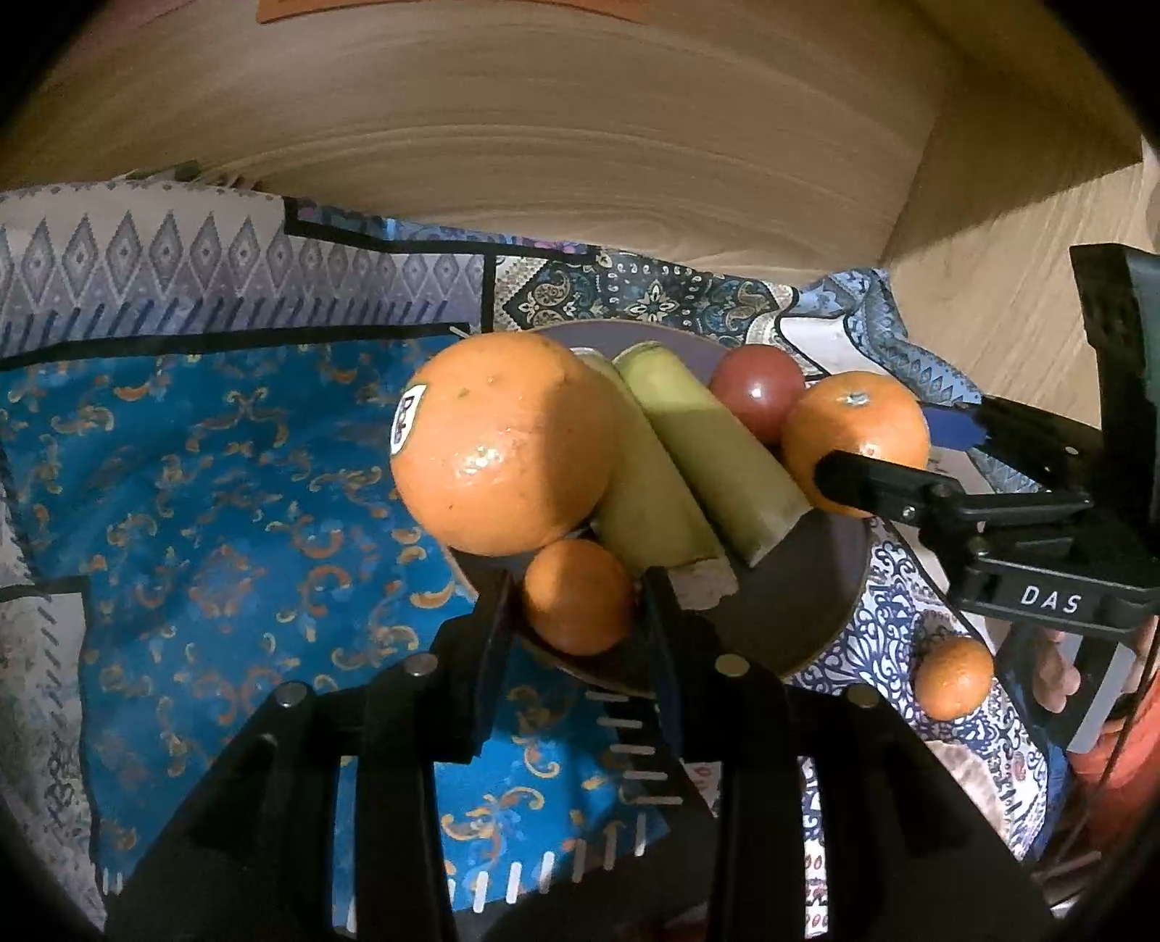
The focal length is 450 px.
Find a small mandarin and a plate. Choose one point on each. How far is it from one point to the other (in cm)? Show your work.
Small mandarin: pixel (576, 605), depth ≈ 10.7 cm
Plate: pixel (819, 601), depth ≈ 14.9 cm
Gap in the image plane ≈ 9.6 cm
Depth gap = 14.9 - 10.7 = 4.2 cm
Distance = sqrt(gap in the image plane^2 + depth gap^2) = sqrt(9.6^2 + 4.2^2) = 10.5 cm
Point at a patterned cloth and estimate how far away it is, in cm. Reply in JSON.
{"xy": [217, 507], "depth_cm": 13.8}
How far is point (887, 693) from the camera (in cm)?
13.2
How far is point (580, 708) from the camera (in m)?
0.126
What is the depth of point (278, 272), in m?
0.133
